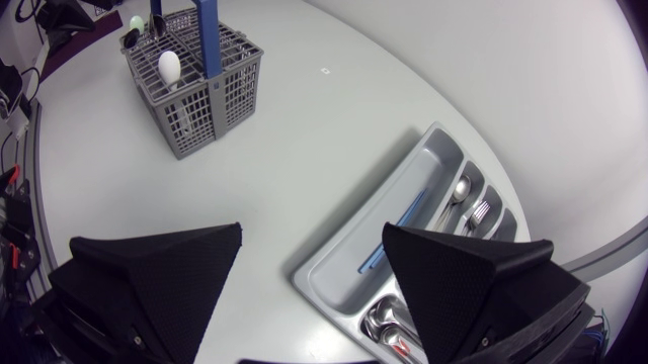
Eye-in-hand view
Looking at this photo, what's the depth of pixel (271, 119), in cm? 35.5
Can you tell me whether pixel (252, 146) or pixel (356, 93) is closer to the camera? pixel (252, 146)
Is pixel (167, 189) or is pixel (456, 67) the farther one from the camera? pixel (456, 67)
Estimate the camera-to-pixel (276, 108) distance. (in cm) 36.9
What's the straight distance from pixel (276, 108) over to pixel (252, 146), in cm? 8.5
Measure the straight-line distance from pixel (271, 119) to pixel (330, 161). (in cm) 11.4
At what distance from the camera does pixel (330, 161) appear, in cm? 34.4
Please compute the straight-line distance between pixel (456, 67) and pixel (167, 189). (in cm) 67.5
